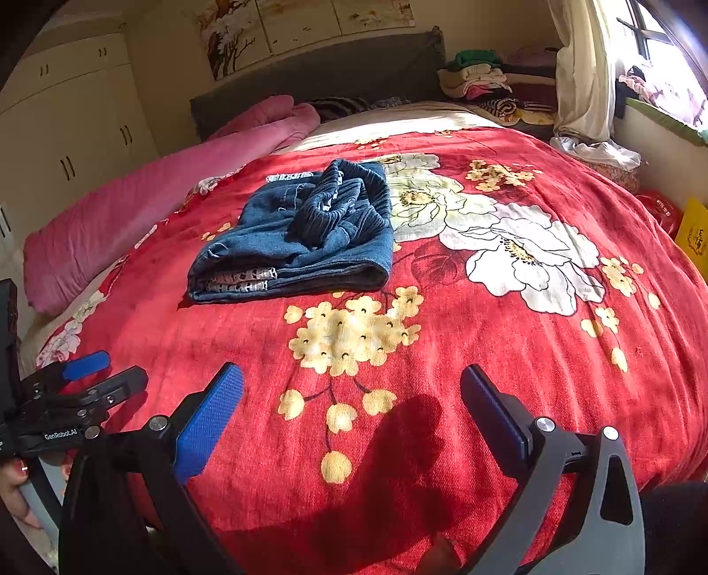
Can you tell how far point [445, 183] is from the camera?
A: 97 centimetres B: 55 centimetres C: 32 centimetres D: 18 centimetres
C
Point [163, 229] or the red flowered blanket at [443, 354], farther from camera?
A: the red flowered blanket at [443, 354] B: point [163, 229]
B
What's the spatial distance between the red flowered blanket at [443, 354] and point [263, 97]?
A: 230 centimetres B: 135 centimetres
A
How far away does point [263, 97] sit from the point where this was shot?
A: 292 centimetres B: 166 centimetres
B
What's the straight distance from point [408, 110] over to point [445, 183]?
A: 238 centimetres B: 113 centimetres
B
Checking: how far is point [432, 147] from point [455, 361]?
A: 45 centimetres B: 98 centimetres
A
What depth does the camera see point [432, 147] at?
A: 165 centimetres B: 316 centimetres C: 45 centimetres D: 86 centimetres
C
